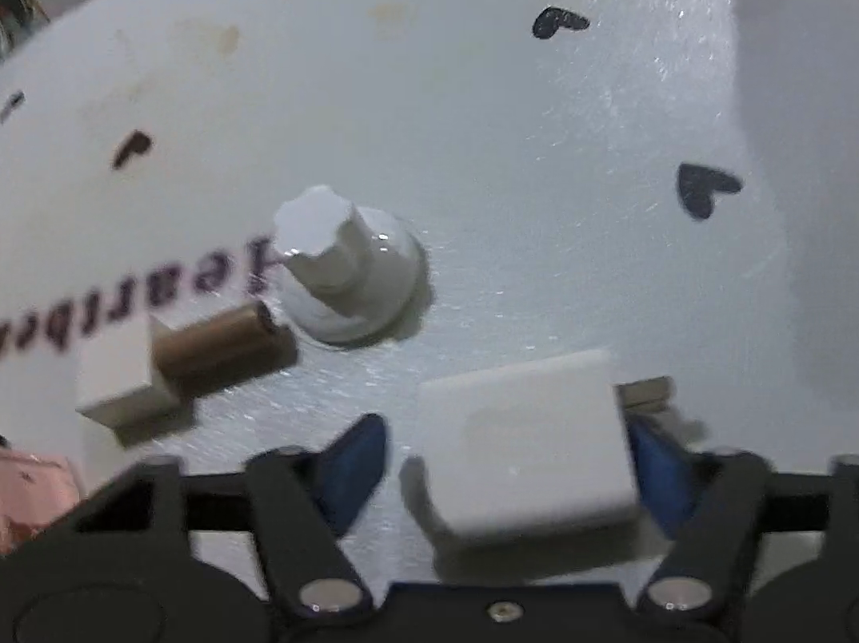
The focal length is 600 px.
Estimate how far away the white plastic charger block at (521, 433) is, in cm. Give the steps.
Actual size ≈ 4.0 cm
Edges: (509, 365), (540, 538)
Size in the image = sqrt((540 - 509)^2 + (538 - 365)^2) = 176 px
Depth = focal length * actual size / size in the image = 600 * 4.0 / 176 = 13.6 cm
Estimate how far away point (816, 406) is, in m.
0.16
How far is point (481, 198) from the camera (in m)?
0.21
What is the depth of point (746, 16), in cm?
24.9
